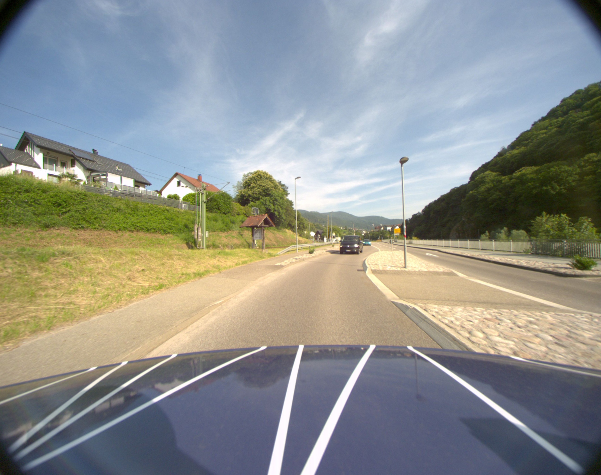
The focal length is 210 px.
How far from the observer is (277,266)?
11893 millimetres

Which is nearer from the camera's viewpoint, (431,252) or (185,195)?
(431,252)

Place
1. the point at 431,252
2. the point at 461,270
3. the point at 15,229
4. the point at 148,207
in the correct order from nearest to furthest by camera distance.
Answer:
the point at 461,270, the point at 15,229, the point at 431,252, the point at 148,207

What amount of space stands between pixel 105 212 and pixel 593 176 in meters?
138

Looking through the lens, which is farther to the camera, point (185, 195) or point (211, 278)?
point (185, 195)

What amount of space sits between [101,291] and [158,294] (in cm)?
112

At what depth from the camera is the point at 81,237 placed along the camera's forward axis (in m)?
17.1

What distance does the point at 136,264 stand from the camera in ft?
22.8

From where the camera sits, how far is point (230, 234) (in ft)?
112

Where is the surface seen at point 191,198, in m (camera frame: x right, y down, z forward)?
(-21.11, -7.97, 40.55)

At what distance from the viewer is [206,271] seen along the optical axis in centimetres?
891

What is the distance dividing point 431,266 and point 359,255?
9.25 m

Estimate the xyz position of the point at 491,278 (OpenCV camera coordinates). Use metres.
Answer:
(8.11, 1.64, 9.01)

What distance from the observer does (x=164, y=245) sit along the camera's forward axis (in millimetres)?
22389

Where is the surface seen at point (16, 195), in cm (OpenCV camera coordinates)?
(-2231, -343, 1651)

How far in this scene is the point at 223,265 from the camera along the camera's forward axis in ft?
35.4

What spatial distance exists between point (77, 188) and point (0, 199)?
21.8ft

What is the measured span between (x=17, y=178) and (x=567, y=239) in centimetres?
4319

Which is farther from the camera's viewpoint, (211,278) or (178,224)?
(178,224)

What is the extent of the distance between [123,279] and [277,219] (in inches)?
2048

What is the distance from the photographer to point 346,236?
23006 millimetres

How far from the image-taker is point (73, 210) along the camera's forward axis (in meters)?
18.7

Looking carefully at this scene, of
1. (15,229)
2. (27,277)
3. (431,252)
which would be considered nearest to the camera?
(27,277)
